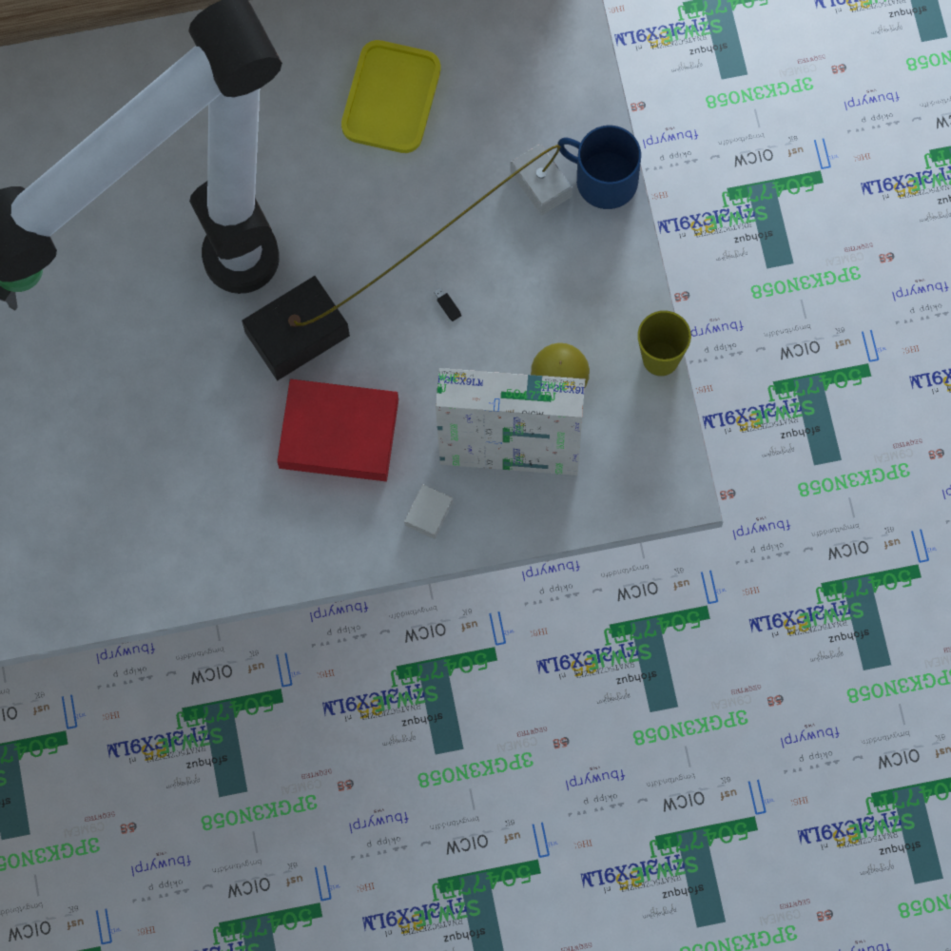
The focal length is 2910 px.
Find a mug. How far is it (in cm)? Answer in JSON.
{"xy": [606, 165], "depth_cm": 428.9}
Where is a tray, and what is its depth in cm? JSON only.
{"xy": [391, 96], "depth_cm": 432.5}
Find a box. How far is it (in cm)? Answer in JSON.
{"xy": [338, 430], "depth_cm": 414.4}
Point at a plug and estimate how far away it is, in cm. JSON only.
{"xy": [447, 304], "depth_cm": 422.7}
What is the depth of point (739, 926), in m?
4.862
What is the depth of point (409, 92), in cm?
432.7
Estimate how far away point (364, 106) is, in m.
4.321
